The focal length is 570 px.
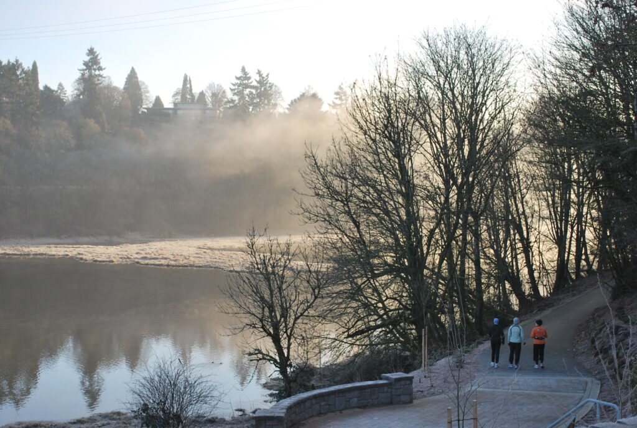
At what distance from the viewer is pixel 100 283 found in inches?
1719

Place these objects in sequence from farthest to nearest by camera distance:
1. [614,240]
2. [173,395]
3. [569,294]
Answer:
[569,294] > [614,240] > [173,395]

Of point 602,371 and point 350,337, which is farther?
point 350,337

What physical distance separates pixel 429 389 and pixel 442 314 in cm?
821

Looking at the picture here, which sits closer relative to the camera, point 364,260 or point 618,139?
point 618,139

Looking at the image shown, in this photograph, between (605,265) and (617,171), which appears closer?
(617,171)

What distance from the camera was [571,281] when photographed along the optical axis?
31.6 m

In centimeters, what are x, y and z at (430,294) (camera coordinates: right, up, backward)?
(399, -289, -2050)

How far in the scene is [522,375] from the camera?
15023mm

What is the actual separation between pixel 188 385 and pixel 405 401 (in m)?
5.29

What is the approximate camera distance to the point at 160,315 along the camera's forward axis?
32.7 metres

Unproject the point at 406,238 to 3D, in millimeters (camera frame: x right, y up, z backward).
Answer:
(3109, -857, -20281)

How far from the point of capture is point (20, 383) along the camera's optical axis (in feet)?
67.3

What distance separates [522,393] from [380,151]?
1152 centimetres

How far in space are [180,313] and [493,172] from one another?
64.6 ft

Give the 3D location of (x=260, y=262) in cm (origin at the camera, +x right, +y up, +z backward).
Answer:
(-181, -152, -1803)

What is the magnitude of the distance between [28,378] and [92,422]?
20.3 ft

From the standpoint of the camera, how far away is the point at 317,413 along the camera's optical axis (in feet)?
38.8

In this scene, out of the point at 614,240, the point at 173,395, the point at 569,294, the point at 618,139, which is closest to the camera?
the point at 173,395

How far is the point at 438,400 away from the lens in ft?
43.1

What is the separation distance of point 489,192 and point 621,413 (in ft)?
48.9

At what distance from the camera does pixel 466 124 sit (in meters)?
21.2

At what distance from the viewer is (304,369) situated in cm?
1711
